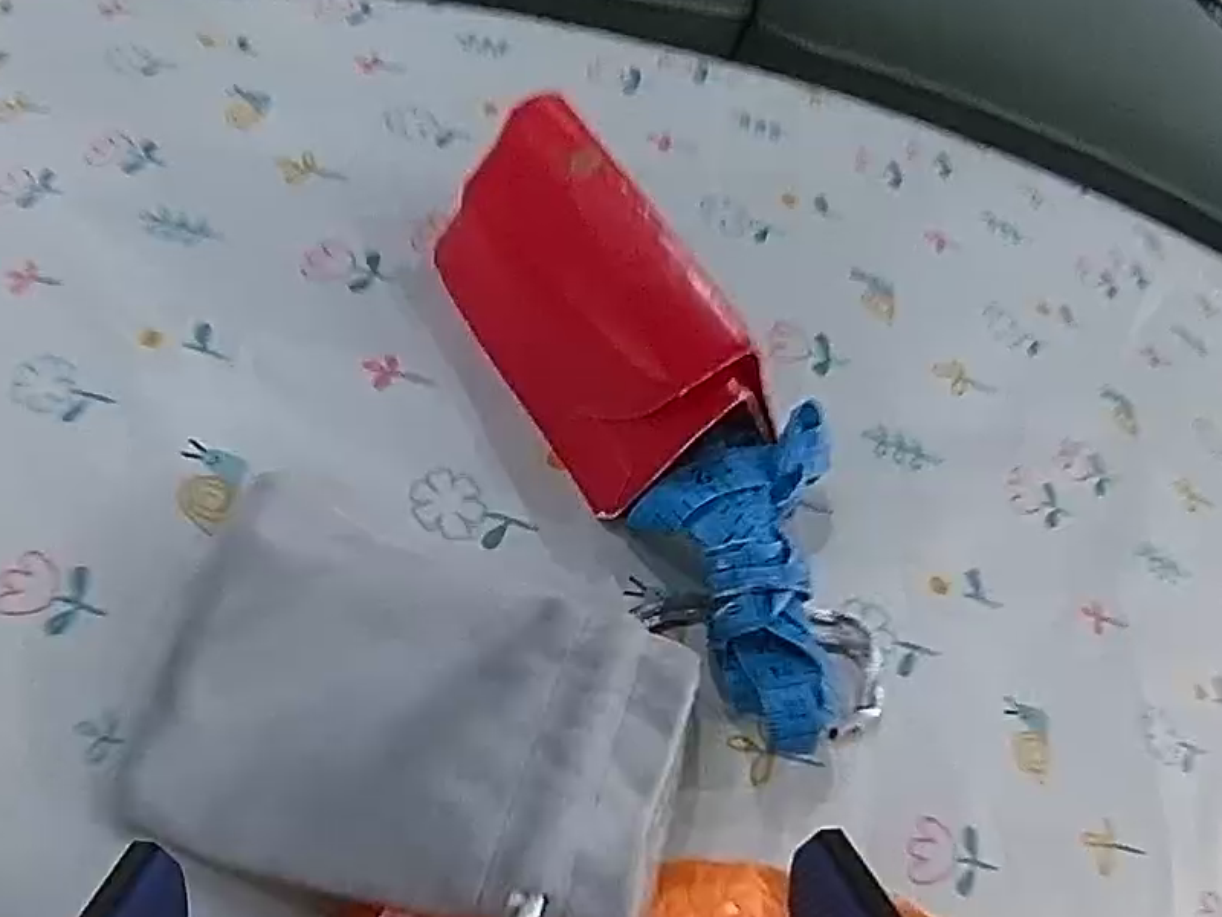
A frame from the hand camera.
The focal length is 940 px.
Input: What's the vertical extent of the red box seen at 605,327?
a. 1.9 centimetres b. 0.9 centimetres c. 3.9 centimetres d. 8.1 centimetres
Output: c
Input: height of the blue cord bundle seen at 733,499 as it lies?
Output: 2.0 centimetres.
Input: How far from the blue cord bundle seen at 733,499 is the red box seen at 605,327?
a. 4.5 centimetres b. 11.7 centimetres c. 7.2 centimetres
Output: a
